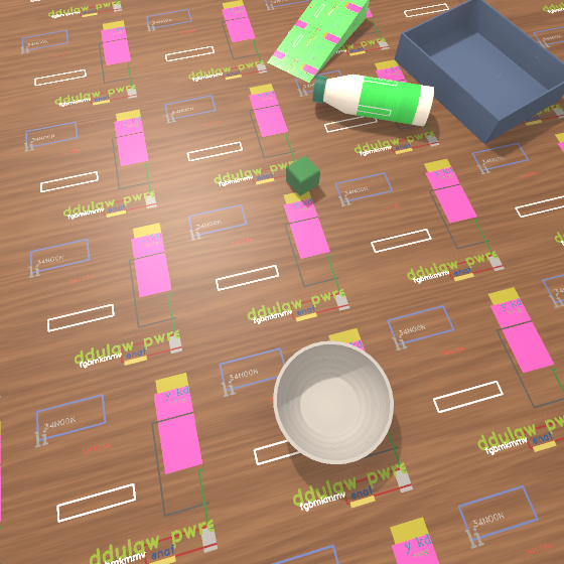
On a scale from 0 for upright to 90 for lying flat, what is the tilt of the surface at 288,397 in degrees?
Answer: 37
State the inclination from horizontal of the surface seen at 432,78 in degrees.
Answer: 90
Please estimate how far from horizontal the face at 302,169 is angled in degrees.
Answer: 0
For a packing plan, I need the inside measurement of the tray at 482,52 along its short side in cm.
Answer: 12.6
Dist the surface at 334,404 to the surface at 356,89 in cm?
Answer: 35.4
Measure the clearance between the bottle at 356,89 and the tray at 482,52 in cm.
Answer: 2.2
